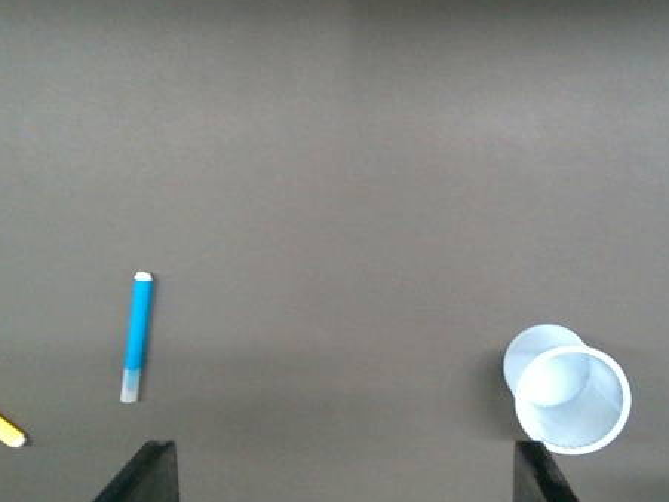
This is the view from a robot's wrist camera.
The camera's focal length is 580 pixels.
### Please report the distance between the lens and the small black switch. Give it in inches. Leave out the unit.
no small black switch visible

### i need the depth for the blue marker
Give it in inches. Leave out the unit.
22.9

